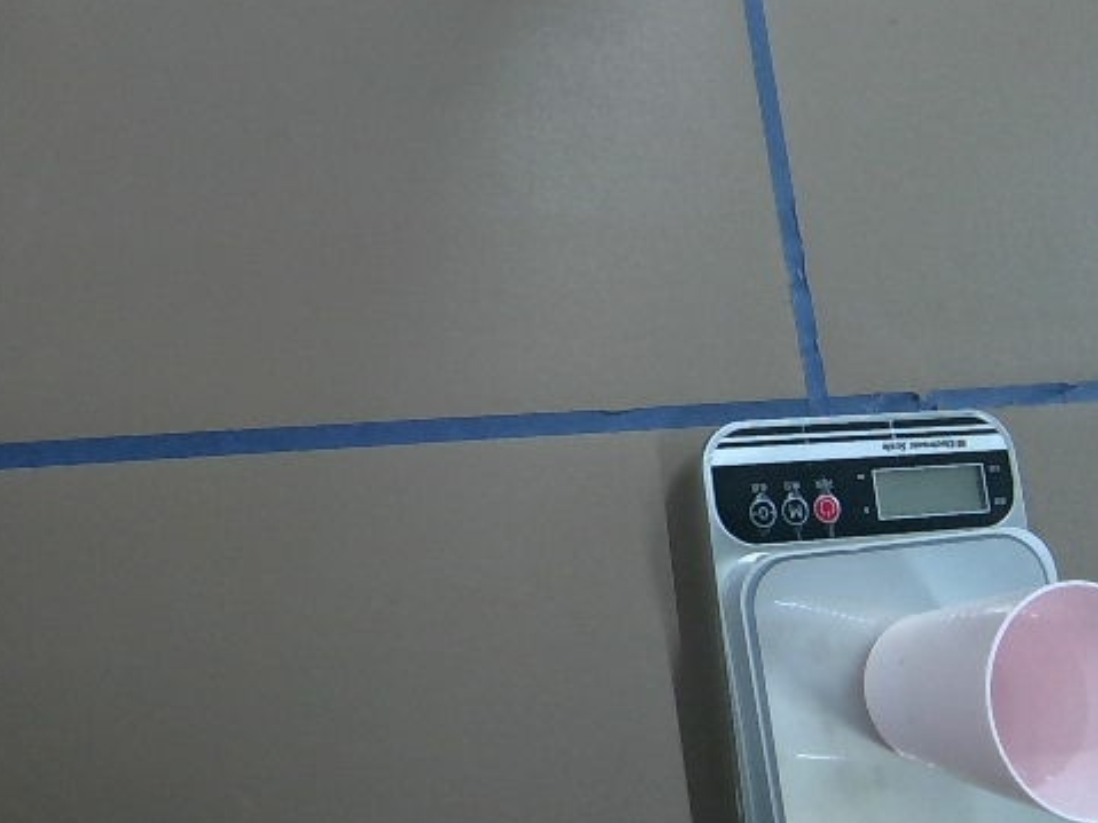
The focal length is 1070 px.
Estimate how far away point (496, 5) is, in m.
0.47
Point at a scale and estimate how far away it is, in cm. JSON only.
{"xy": [821, 533], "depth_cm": 44.3}
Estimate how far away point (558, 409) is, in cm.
45.0
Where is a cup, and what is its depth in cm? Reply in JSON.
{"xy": [1025, 693], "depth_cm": 39.7}
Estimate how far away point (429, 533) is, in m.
0.43
